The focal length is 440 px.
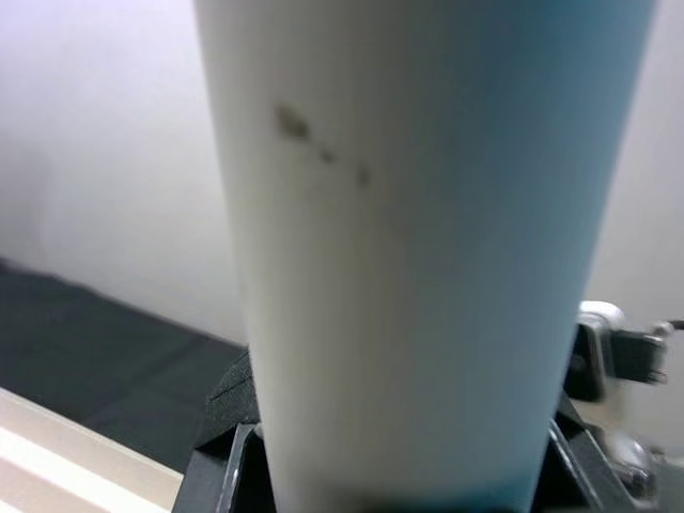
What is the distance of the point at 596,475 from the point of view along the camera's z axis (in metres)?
0.061

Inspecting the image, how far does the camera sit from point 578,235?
45mm

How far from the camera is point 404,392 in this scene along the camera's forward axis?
0.153ft

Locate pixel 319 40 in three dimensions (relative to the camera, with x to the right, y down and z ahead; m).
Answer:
(-0.002, -0.018, 0.037)

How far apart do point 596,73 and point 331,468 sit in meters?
0.052

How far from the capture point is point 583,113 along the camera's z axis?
40mm

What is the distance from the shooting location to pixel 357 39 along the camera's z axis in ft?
0.120

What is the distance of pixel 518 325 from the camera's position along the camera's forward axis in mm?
46

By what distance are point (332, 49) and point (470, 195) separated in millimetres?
18

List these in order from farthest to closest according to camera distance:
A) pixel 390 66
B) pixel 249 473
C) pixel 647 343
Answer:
pixel 647 343, pixel 249 473, pixel 390 66

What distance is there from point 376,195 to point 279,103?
1.2 centimetres

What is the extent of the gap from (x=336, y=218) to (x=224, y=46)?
0.066ft

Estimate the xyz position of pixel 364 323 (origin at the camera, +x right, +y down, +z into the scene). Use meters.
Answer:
(0.002, 0.007, 0.044)

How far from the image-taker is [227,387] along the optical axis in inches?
3.63

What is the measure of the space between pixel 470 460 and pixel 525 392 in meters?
0.010

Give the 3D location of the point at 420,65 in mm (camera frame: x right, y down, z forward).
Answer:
(6, -16, 37)

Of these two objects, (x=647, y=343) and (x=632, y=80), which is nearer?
(x=632, y=80)

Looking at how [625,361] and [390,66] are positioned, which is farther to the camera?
[625,361]

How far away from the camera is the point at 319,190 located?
41mm

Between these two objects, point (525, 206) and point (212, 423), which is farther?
point (212, 423)

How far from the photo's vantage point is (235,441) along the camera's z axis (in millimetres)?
62

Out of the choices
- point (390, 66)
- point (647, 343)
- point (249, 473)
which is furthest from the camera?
point (647, 343)
